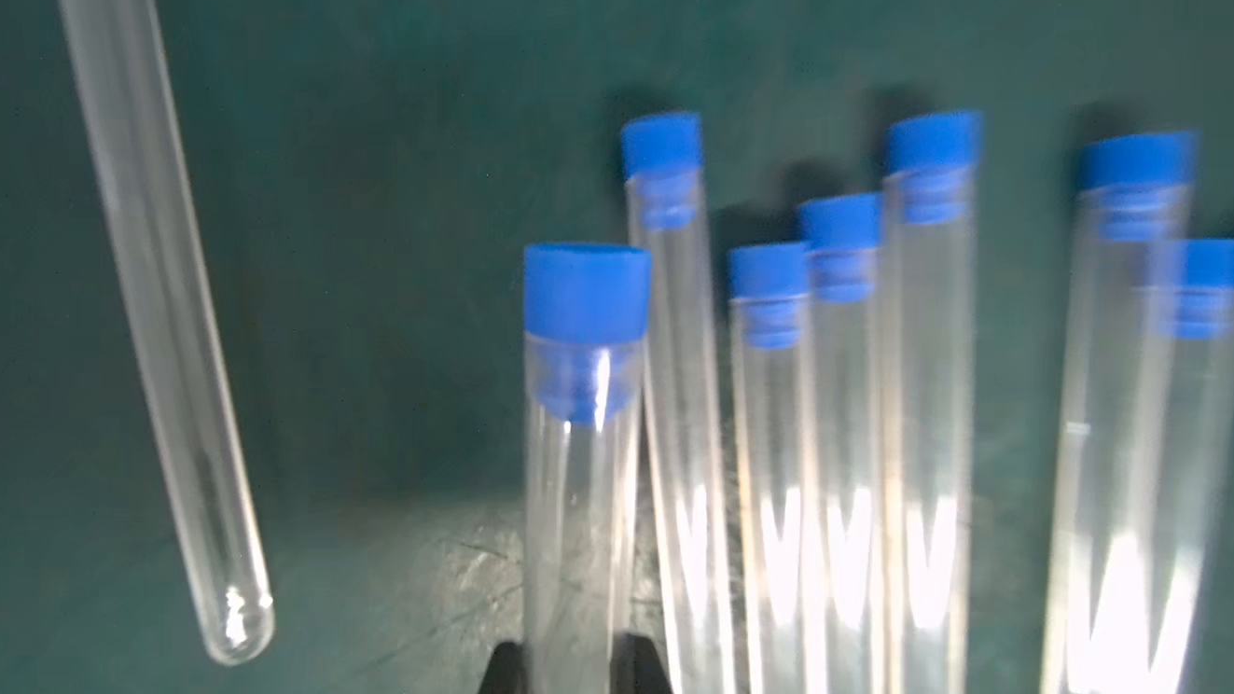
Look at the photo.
- Would a 0.03 meters slot accommodate the blue stopper located at <934, 146> widthwise?
- Yes.
